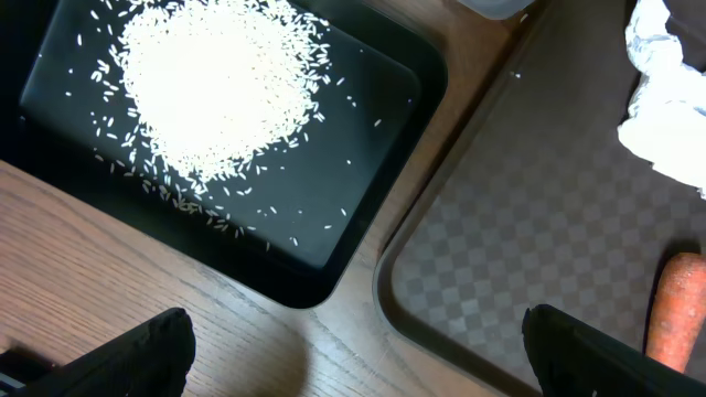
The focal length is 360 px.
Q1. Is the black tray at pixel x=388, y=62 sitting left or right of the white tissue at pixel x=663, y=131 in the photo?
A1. left

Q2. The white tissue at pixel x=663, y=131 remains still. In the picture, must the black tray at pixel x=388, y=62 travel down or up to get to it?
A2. down

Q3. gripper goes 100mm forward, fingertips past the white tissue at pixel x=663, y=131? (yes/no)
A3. no

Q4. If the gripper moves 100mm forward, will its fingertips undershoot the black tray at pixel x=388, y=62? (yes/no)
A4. yes

